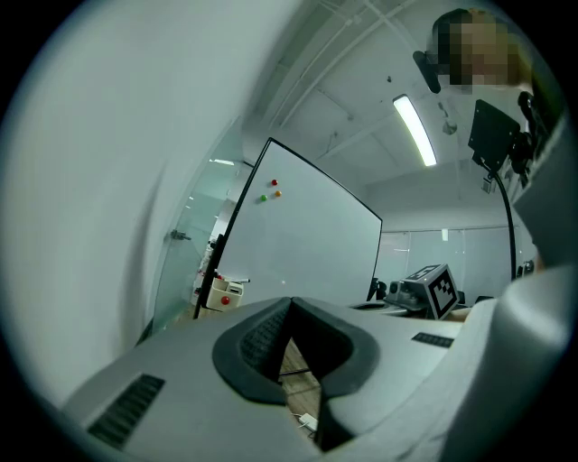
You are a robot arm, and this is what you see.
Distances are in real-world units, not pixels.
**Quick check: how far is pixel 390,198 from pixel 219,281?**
417.0 cm.

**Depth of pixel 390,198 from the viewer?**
313.9 cm.

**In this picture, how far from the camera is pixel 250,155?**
219.4 cm.

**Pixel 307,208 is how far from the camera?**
75.8 cm.

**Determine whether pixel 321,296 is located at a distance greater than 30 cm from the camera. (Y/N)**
Y.

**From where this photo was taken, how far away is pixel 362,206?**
102.4 cm.

